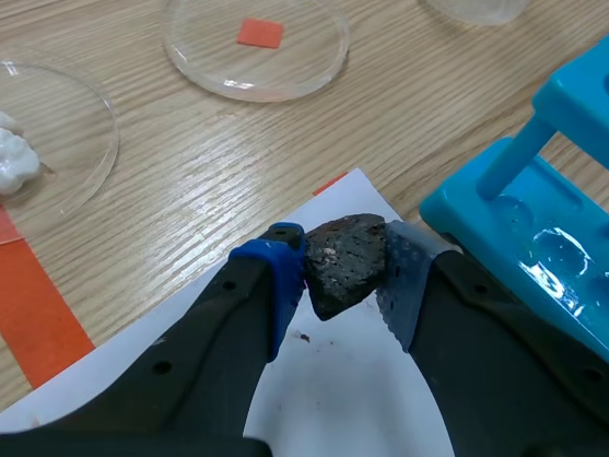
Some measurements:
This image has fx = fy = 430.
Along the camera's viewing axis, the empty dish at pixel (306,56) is 215 millimetres out.
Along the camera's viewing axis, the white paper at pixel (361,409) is 136 millimetres out.
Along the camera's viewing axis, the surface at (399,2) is 251 millimetres out.
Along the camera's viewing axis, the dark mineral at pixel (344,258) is 117 millimetres out.
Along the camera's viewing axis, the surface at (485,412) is 86 millimetres out.
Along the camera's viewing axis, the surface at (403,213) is 176 millimetres out.
